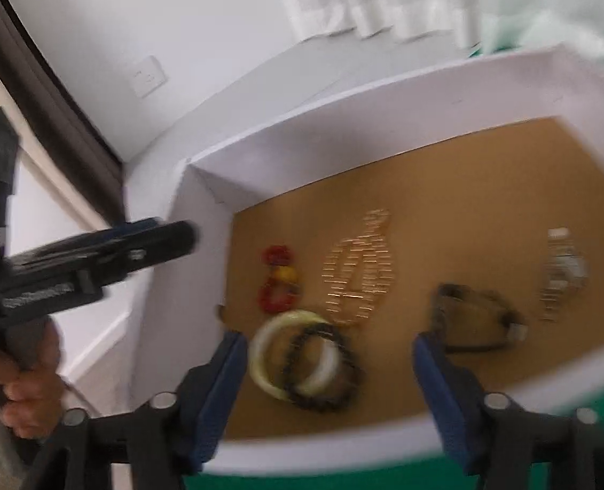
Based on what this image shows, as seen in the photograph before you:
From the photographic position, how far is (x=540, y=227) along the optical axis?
22.8 cm

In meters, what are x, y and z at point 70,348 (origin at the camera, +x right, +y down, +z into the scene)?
(-1.117, 0.487, 1.221)

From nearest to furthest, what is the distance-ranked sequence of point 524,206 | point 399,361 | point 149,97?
point 399,361 < point 524,206 < point 149,97

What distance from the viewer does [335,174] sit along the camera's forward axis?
0.372 m

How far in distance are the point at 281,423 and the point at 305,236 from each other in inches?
7.17

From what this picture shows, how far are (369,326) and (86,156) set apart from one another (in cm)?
72.0

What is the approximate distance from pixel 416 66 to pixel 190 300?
50.8 cm

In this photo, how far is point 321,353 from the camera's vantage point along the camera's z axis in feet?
0.811

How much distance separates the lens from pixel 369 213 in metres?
0.317

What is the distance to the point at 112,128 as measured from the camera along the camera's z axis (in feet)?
2.357

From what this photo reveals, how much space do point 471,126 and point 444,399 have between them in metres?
0.336

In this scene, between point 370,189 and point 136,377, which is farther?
point 370,189

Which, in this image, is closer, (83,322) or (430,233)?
(430,233)

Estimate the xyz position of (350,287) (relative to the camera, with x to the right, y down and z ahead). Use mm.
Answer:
(40, 36, 273)

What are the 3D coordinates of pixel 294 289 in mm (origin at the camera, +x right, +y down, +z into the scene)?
(-7, 40, 297)

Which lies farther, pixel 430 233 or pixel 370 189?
pixel 370 189

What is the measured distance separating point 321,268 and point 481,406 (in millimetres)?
230

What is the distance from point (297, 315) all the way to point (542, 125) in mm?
347

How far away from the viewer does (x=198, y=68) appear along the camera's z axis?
756 mm

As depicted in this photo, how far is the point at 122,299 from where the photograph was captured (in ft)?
4.137

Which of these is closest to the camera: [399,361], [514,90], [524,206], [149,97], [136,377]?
[136,377]

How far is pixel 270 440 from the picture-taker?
0.220m

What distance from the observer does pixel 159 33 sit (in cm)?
64.8
